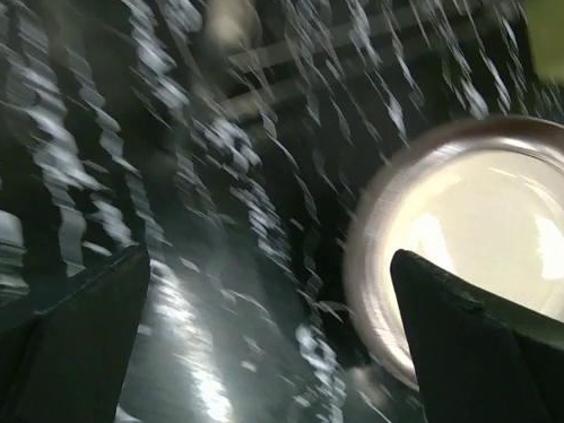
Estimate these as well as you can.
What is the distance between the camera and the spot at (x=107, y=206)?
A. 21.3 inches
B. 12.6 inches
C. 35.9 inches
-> B. 12.6 inches
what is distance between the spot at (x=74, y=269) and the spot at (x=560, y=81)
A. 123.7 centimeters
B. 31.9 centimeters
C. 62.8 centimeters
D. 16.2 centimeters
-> C. 62.8 centimeters
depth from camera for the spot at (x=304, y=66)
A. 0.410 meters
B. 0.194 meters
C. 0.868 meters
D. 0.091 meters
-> A. 0.410 meters
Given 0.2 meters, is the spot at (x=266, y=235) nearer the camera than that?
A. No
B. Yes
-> A. No
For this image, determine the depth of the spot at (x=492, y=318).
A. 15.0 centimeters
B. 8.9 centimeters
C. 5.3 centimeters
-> B. 8.9 centimeters
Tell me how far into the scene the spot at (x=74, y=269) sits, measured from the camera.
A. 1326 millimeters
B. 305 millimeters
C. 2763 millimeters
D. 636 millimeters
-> B. 305 millimeters
